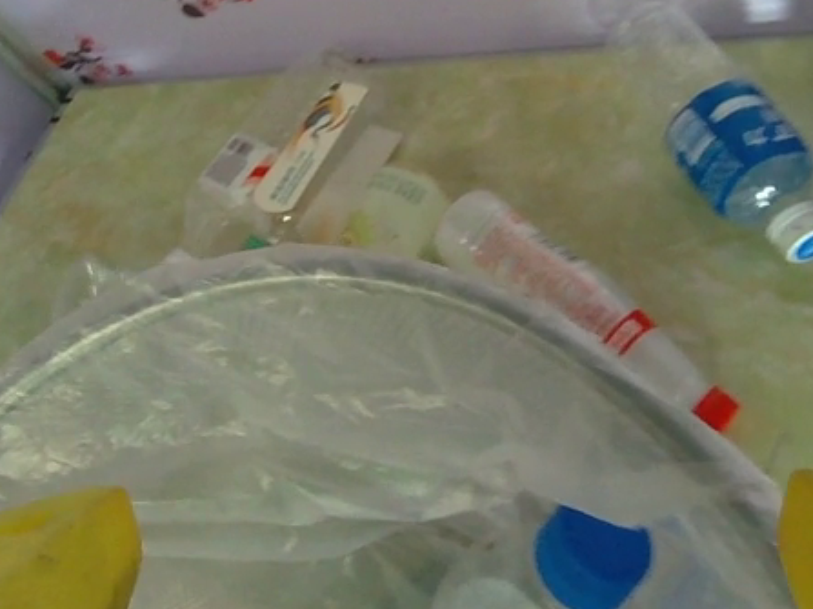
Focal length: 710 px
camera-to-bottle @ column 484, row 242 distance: 43.5 cm.
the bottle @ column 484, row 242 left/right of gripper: Right.
